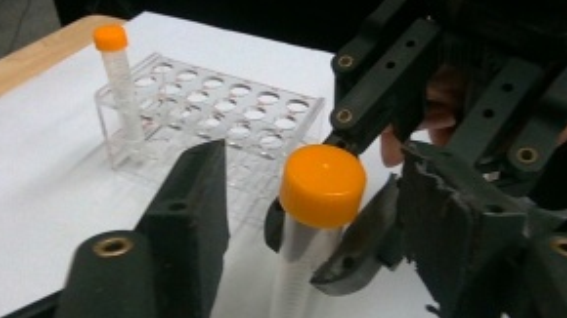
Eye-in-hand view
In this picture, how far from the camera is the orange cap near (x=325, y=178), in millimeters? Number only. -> 105
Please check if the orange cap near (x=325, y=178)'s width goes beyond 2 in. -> No
